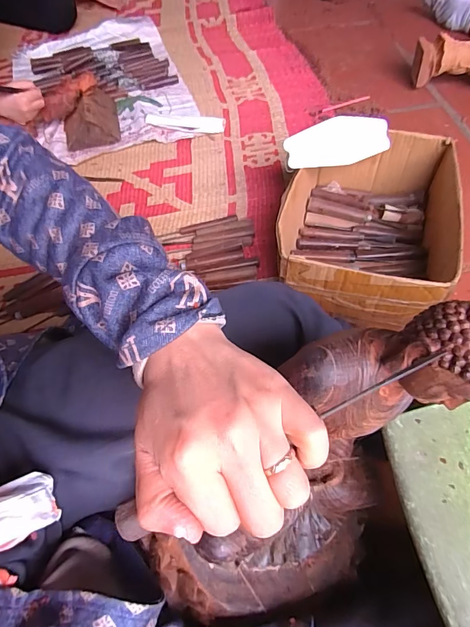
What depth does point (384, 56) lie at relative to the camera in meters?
1.017

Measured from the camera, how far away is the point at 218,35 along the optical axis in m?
1.172

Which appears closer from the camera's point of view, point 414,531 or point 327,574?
point 414,531

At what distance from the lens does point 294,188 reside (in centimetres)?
59.8

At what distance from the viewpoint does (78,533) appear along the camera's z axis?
1.116 feet

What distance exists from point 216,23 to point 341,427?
1.387 metres

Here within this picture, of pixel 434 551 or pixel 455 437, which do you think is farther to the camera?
pixel 455 437

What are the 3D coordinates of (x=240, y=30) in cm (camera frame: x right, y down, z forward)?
(1.6, -91.6, 119.5)

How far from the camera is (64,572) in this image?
0.966 feet

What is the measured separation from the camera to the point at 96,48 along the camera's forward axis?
1.159m

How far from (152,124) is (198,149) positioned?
151mm

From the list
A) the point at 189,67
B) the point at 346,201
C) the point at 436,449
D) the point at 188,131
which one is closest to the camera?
the point at 436,449

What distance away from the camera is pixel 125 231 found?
235 mm

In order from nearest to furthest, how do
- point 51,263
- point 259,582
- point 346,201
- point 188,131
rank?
point 51,263 < point 259,582 < point 346,201 < point 188,131

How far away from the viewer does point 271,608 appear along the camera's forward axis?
0.304 metres

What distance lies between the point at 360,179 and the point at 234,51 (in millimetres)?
715

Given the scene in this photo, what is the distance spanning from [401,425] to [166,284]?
0.210 meters

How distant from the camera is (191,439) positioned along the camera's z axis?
170mm

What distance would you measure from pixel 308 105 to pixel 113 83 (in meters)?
0.552

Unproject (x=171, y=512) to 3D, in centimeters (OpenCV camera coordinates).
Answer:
(-2.9, 9.0, 17.4)

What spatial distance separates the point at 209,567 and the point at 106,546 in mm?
96

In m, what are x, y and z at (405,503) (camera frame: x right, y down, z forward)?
(0.119, 0.133, 0.271)

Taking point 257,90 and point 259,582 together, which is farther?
point 257,90
